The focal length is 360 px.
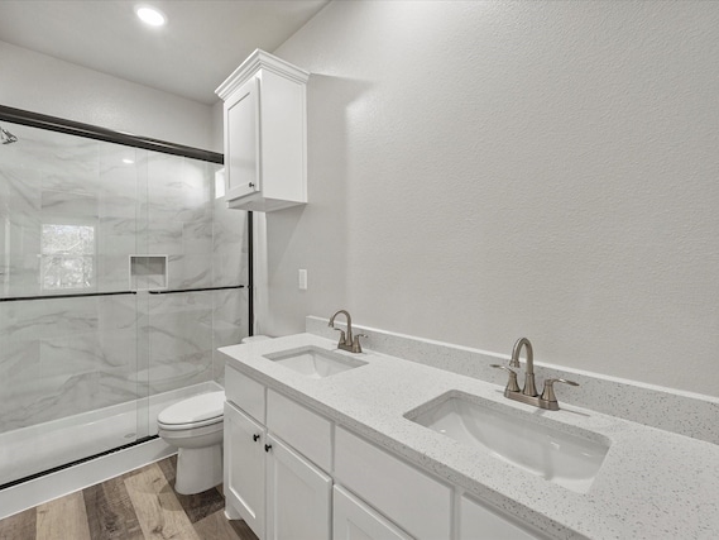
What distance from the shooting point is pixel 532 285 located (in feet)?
3.93

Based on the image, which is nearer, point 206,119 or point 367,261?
point 367,261

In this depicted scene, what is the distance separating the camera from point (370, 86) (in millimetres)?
1703

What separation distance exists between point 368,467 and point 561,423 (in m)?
0.53

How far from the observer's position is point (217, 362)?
2.77 m

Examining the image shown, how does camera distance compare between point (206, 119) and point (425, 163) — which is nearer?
point (425, 163)

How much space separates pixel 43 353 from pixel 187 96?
7.36ft

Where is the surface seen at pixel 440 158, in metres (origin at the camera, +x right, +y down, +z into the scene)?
(0.32, -0.45, 1.44)

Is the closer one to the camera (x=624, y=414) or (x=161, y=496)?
(x=624, y=414)

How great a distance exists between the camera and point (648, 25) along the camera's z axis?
988 mm

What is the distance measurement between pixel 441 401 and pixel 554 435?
1.02ft

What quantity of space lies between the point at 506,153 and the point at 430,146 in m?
0.33

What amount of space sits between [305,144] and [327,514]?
1.76 metres

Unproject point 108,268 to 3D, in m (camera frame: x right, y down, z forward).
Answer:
(-1.73, -0.01, 2.37)

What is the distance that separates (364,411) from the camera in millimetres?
997

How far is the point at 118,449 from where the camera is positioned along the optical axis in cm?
208

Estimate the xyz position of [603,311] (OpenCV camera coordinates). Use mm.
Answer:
(709, 121, 1065)

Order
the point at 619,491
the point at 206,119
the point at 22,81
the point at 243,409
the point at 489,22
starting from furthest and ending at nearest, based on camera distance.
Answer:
the point at 206,119 > the point at 22,81 > the point at 243,409 > the point at 489,22 > the point at 619,491

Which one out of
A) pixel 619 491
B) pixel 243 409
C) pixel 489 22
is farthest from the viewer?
pixel 243 409

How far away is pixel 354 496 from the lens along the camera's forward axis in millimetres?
993

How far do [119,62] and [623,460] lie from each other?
3.36 m

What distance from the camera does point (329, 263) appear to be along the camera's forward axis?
75.7 inches

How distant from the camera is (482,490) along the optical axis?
27.6 inches
